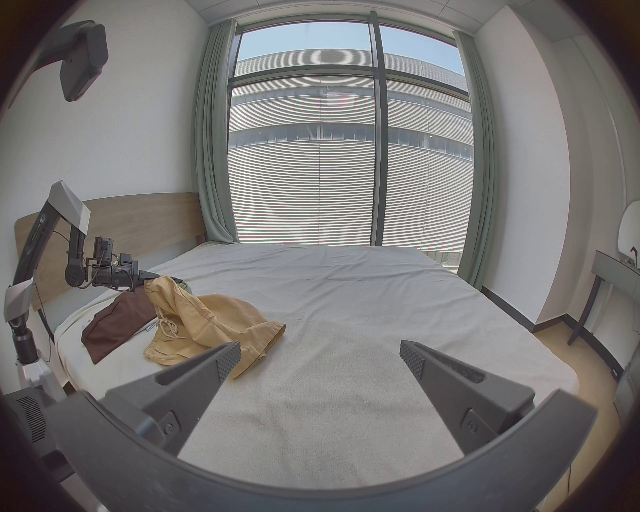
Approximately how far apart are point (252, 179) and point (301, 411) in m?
1.630

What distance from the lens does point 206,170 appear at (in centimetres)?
122.8

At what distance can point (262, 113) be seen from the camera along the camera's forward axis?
1256mm

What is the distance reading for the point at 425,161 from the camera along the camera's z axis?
4.108 ft

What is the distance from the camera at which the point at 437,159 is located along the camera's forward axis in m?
1.235

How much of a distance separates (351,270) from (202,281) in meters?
0.773

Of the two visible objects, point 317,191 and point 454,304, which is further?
point 317,191

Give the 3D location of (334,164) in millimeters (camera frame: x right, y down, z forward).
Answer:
(126, -791, 1402)

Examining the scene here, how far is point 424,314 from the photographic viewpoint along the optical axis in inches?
20.99

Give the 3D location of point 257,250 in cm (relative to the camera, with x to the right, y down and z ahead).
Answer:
(-46.9, -3.6, 125.9)

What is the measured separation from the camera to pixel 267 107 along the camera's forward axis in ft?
4.069

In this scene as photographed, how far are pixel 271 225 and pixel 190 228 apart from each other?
735mm

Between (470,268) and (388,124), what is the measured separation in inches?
58.81

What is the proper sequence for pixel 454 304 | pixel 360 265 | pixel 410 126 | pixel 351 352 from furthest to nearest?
pixel 410 126 > pixel 360 265 > pixel 454 304 > pixel 351 352

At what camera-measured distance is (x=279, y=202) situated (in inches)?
58.64

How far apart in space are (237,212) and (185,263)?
722mm

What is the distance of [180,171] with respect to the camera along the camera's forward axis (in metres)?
1.140

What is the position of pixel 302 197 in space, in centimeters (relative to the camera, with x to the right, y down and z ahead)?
(-15.5, -51.6, 148.0)

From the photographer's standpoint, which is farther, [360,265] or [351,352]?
[360,265]

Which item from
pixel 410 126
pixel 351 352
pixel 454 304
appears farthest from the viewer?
pixel 410 126

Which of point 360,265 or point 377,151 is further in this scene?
point 377,151

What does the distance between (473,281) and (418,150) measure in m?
1.304

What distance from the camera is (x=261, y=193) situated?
4.799 ft
